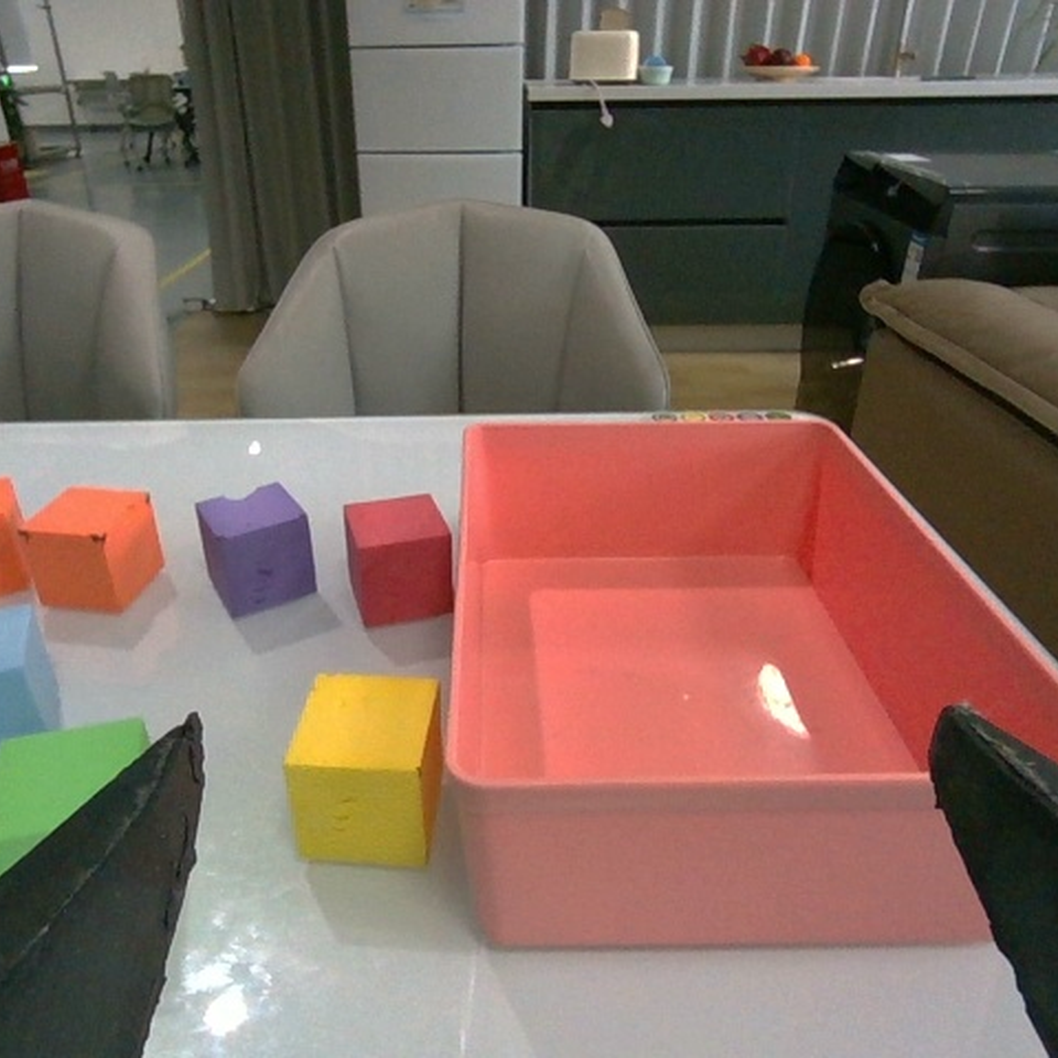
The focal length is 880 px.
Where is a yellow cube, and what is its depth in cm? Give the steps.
Location: (362, 765)
Edge pixels: (359, 859), (367, 674)
Apparent size = √((367 − 359)² + (859 − 674)²) = 185 px
True size ≈ 8.4 cm
Depth = focal length × true size ÷ apparent size = 880 × 8.4 ÷ 185 = 40.0 cm
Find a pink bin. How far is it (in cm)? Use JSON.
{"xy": [715, 633], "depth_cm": 54.8}
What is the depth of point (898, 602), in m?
0.47
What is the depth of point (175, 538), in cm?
67.4
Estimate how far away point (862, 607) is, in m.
0.52
